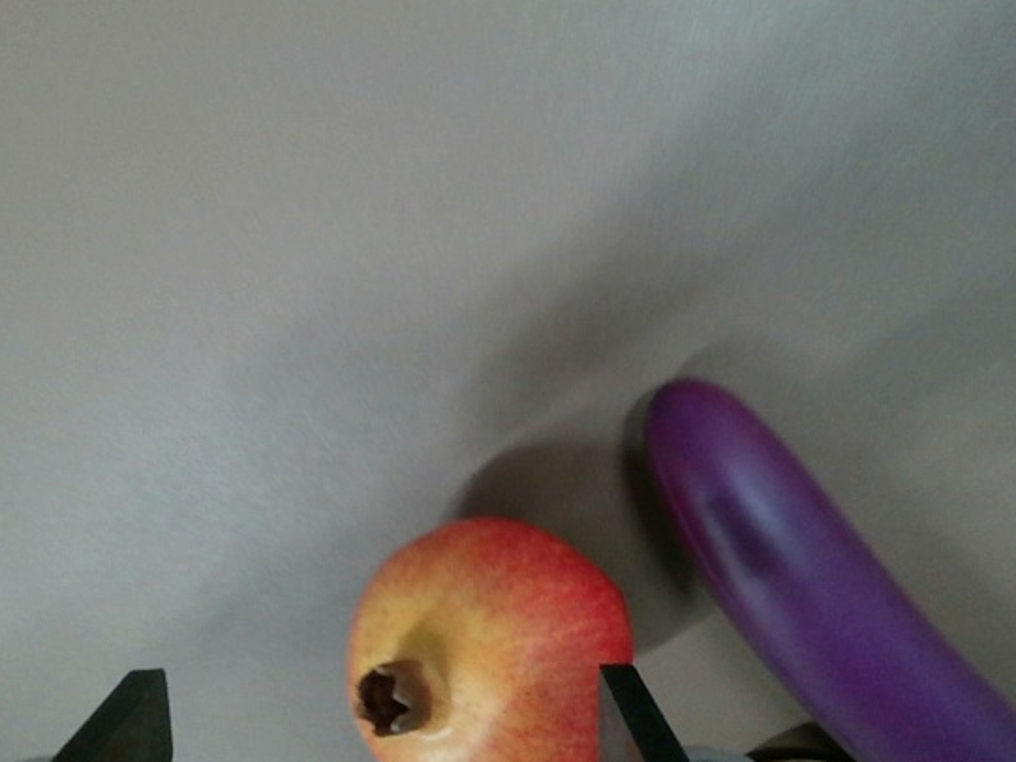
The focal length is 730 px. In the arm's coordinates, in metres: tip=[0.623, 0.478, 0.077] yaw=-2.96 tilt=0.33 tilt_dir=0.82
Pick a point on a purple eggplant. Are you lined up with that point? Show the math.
Purple eggplant: pixel (812, 577)
Going straight down, the gripper lands at: (395, 660)
Offset right in the picture ≈ 0.094 m
Offset up in the picture ≈ 0.018 m
Picture right, in the arm's axes = (cos(yaw), sin(yaw)) = (cos(-2.96), sin(-2.96)) = (-0.984, -0.181)
Picture up, in the arm's axes = (-sin(yaw), cos(yaw)) = (0.181, -0.984)
Move = offset right × picture right + offset up × picture up = 0.094 × (-0.984, -0.181) + 0.018 × (0.181, -0.984) = (-0.089, -0.035) m
New position = tip + move = (0.623, 0.478) + (-0.089, -0.035) = (0.534, 0.443) m
Length of the move = √((-0.089)² + (-0.035)²) = 0.096 m
Lined up (within 0.02 m)? 0.096 ≥ 0.02, so no
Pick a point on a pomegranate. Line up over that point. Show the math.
Pomegranate: pixel (489, 663)
Going straight down, the gripper lands at: (395, 660)
Offset right in the picture ≈ 0.023 m
Offset up in the picture ≈ 0.001 m
Picture right, in the arm's axes = (cos(yaw), sin(yaw)) = (cos(-2.96), sin(-2.96)) = (-0.984, -0.181)
Picture up, in the arm's axes = (-sin(yaw), cos(yaw)) = (0.181, -0.984)
Move = offset right × picture right + offset up × picture up = 0.023 × (-0.984, -0.181) + 0.001 × (0.181, -0.984) = (-0.022, -0.005) m
New position = tip + move = (0.623, 0.478) + (-0.022, -0.005) = (0.601, 0.473) m
Length of the move = √((-0.022)² + (-0.005)²) = 0.023 m
Lined up to begin with (within 0.02 m)? 0.023 ≥ 0.02, so no
